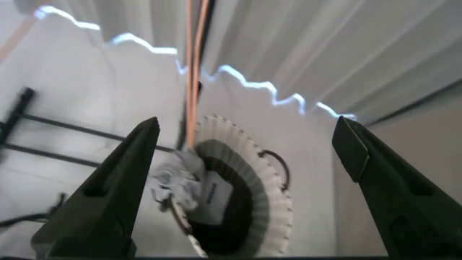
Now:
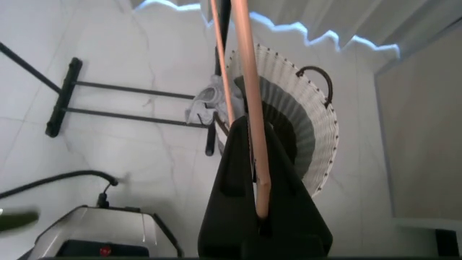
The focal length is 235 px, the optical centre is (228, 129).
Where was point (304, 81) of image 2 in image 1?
[264, 162]
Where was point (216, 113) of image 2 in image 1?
[171, 194]
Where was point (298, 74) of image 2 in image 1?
[259, 154]
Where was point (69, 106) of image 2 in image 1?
[10, 141]
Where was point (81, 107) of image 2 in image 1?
[25, 144]
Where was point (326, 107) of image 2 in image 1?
[282, 191]
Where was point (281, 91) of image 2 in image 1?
[242, 160]
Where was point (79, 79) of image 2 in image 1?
[27, 112]
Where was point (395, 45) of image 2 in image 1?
[353, 115]
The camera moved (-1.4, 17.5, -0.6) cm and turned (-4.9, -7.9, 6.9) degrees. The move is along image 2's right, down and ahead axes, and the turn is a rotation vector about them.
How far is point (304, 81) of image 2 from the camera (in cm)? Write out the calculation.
Same point in image 1: (264, 162)
Lens distortion: small
Without the rotation = (264, 162) rotated by (4.9, 7.9, -6.9) degrees = (300, 136)
Disparity in y = 136 - 81 = 55 px
Pixels from centre = 136 - 129 = 7 px
Depth = (focal length × move down - pixels from centre × move ahead) / disparity = (235 × 17.5 - 7 × (-0.6)) / 55 = (4112.5 - (-4.2)) / 55 = 4116.7 / 55 = 74.8 cm
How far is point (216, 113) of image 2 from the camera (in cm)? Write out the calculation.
Same point in image 1: (171, 194)
Lens distortion: small
Without the rotation = (171, 194) rotated by (4.9, 7.9, -6.9) degrees = (212, 176)
Disparity in y = 176 - 113 = 63 px
Pixels from centre = 176 - 129 = 47 px
Depth = (focal length × move down - pixels from centre × move ahead) / disparity = (235 × 17.5 - 47 × (-0.6)) / 63 = (4112.5 - (-28.2)) / 63 = 4140.7 / 63 = 65.7 cm
